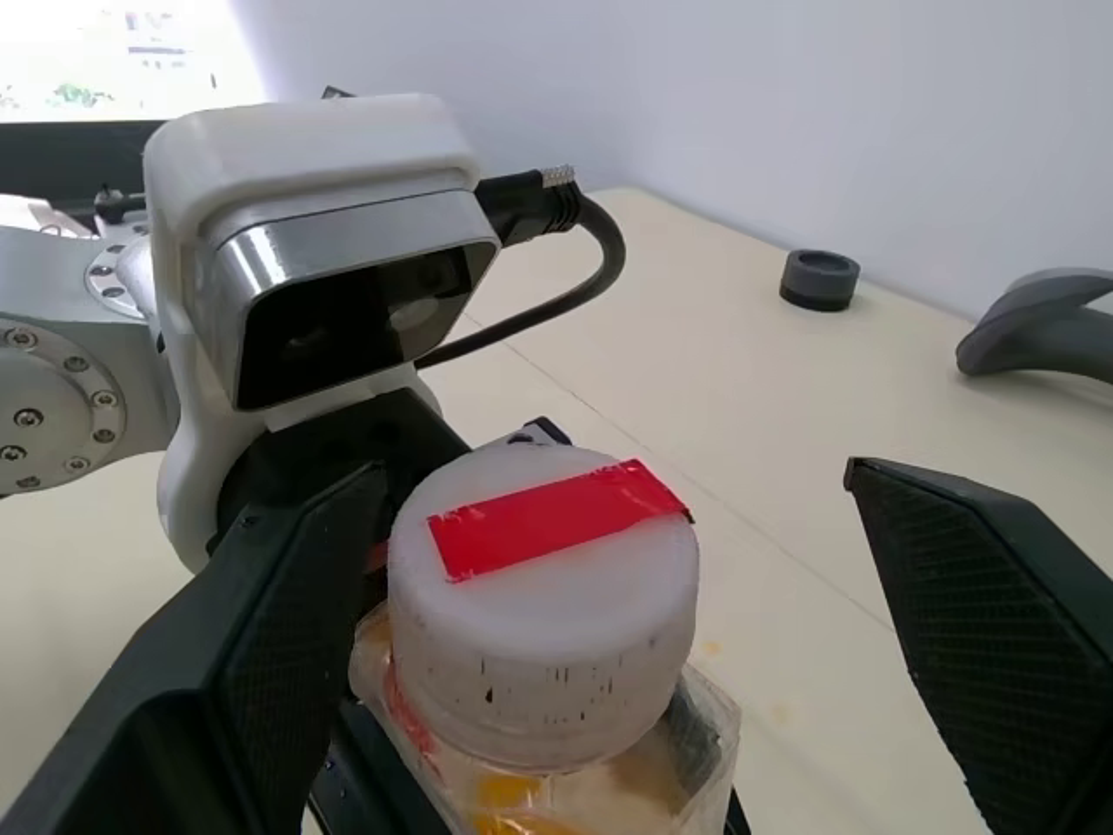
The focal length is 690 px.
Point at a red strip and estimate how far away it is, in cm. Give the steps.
Pixel: (493, 534)
Edge pixels: (440, 550), (664, 485)
Size in pixels = √((664 - 440)² + (550 - 485)²) = 233 px
True size ≈ 3.3 cm
Distance from the camera = focal length · true size / size in pixels = 690 · 3.3 / 233 = 9.8 cm
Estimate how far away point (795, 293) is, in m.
0.612
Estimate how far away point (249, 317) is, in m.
0.091
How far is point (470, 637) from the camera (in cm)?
7.9
